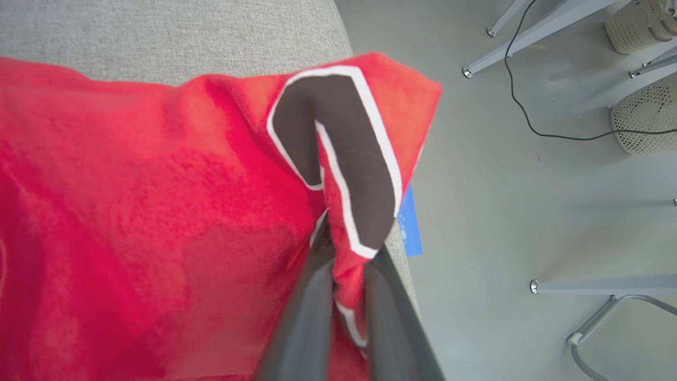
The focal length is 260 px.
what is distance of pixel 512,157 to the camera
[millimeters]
Somewhere near 905 mm.
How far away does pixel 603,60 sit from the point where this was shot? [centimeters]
Pixel 603,60 sits about 107.4 cm away.
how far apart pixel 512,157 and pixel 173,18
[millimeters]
About 1037 mm apart.
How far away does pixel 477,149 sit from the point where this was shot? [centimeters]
Pixel 477,149 sits about 84.4 cm away.
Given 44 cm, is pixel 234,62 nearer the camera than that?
yes
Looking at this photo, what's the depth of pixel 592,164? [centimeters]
The camera is 102.4 cm from pixel 592,164.
